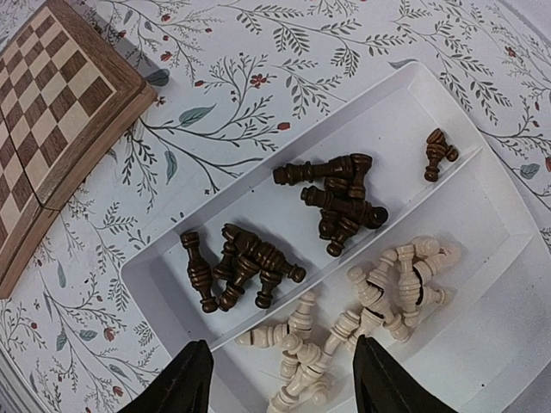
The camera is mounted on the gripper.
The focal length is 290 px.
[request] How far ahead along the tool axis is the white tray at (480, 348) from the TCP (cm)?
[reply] Approximately 5.1 cm.
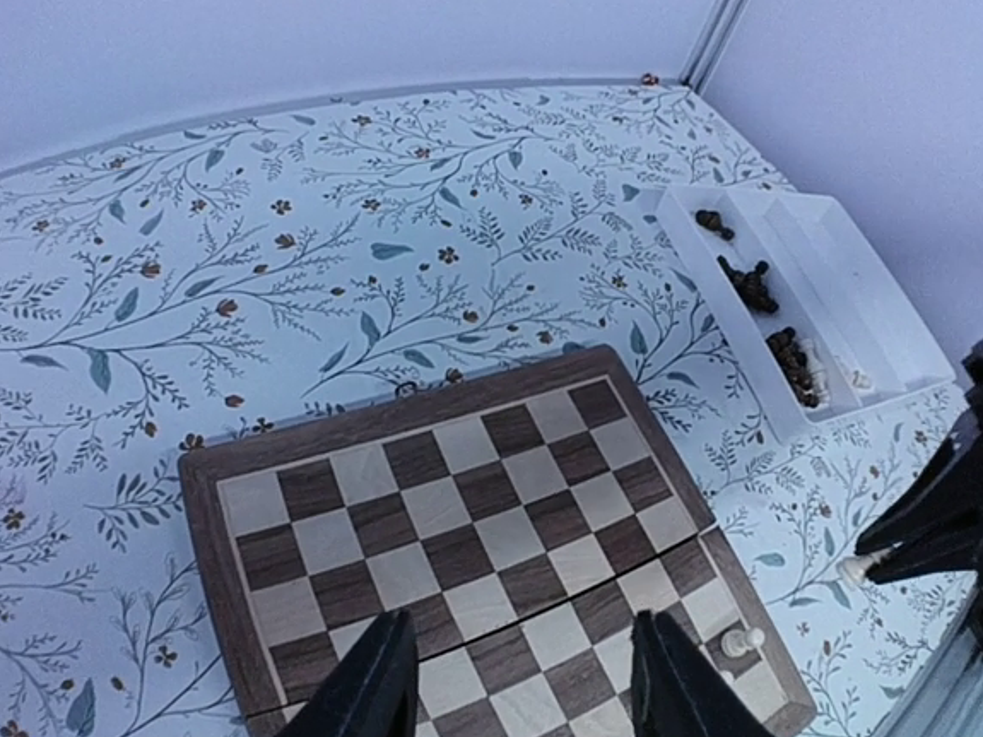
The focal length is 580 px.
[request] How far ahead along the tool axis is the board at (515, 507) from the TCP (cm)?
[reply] Approximately 18.2 cm.
